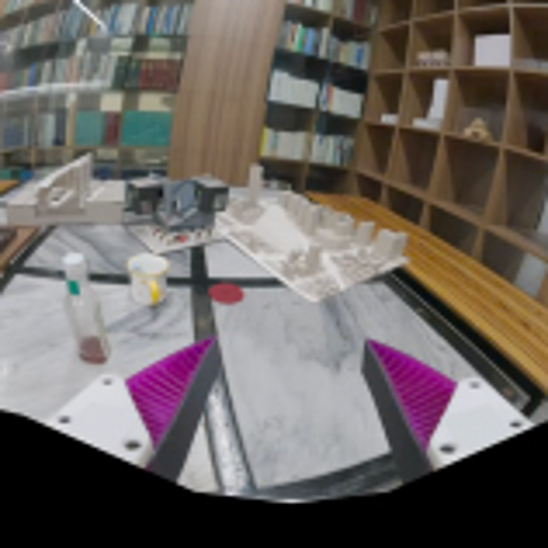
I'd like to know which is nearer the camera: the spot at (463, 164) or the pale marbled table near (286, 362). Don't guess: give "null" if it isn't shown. The pale marbled table near (286, 362).
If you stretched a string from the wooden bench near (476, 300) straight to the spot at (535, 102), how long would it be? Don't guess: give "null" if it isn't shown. Roughly 144 centimeters.
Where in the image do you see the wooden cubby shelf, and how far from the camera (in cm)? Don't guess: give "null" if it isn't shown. (494, 102), 152 centimeters
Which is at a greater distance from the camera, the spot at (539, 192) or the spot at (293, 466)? The spot at (539, 192).
